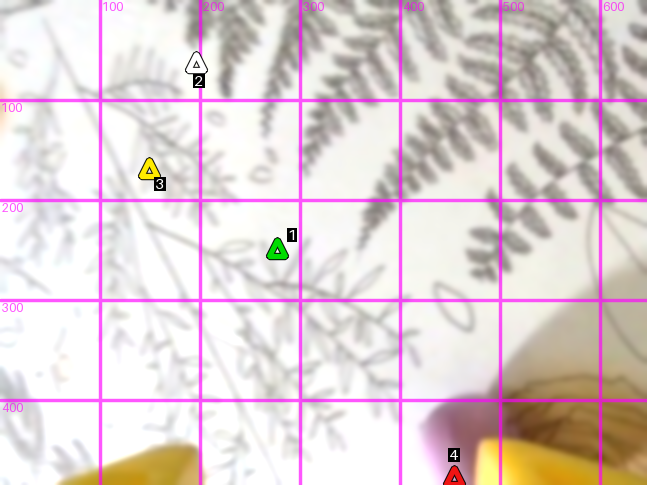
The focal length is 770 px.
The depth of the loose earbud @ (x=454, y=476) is 0.11 m.
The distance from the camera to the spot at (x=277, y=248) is 0.15 m.
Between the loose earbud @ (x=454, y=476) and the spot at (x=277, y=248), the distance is 0.06 m.
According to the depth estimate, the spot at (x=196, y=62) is 0.16 m from the camera.
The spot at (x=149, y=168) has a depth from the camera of 0.17 m.
